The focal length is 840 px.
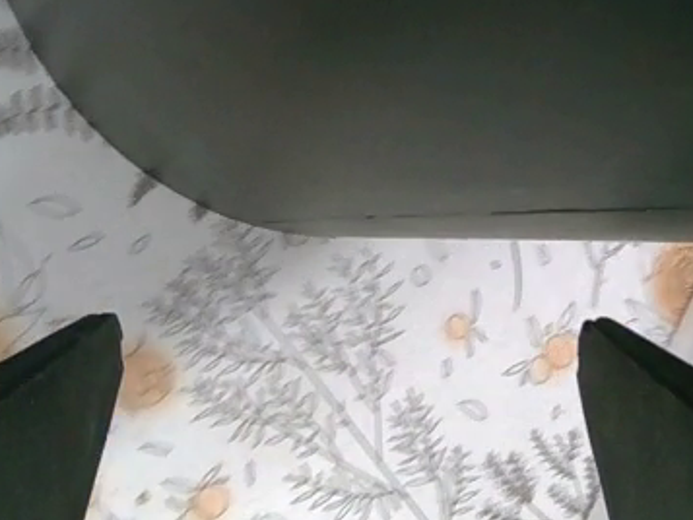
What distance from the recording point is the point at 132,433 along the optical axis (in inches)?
9.77

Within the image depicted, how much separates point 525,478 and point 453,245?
88 mm

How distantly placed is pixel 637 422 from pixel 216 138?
0.357ft

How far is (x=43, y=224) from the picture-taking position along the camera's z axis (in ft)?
0.771

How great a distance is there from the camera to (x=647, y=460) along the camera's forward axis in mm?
113

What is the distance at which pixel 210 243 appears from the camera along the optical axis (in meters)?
0.252

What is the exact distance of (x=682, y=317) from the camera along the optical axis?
31.7 cm

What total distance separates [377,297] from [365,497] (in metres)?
0.065

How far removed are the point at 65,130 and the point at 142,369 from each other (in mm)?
72

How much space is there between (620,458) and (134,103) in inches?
5.29

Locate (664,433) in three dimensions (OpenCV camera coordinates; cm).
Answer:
(4.0, 2.2, 10.6)

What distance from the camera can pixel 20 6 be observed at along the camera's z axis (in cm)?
21.6

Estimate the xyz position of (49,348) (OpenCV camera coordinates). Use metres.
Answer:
(-0.041, 0.012, 0.118)

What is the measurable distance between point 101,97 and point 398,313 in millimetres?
118

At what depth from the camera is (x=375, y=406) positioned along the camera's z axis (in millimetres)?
274

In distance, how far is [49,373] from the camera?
0.114 metres

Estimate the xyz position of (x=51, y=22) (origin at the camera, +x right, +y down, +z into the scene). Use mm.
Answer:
(-72, -58, 201)

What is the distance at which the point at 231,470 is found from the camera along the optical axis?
0.259m
